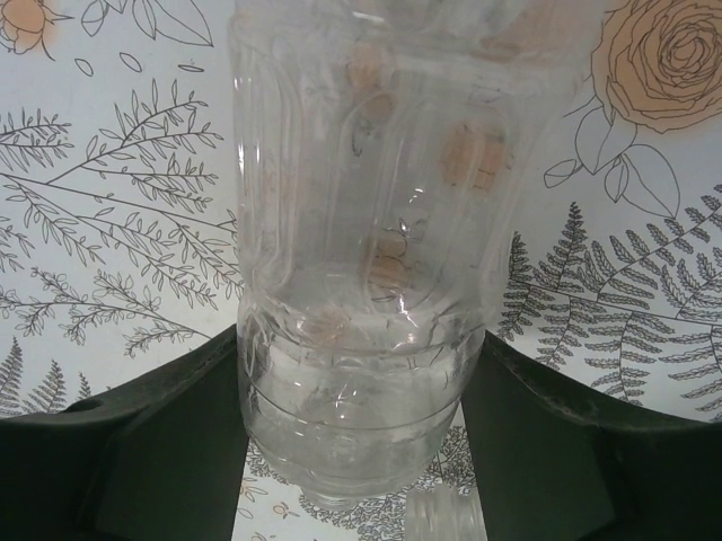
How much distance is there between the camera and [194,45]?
0.417ft

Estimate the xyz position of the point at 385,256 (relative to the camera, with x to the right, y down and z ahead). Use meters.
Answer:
(0.007, -0.004, 0.143)

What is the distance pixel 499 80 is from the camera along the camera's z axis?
0.120 meters

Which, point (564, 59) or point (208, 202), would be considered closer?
point (564, 59)

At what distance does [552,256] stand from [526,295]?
0.050ft

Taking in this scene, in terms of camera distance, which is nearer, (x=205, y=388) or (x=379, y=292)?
(x=205, y=388)

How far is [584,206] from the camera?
130 mm

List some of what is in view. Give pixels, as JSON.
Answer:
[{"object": "clear bottle", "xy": [361, 283]}]

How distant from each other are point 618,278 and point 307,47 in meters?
0.116

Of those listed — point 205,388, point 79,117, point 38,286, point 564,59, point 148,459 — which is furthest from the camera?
point 38,286

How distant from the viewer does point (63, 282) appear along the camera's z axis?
6.66 inches

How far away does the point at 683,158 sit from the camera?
12.1 centimetres

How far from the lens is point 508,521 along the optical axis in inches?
3.67

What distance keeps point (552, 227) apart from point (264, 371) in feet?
0.317

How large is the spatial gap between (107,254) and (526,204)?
14.6cm

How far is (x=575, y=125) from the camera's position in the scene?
0.122 meters

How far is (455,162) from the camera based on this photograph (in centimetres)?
13.0

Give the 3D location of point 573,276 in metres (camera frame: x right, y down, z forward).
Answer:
(0.066, 0.002, 0.139)
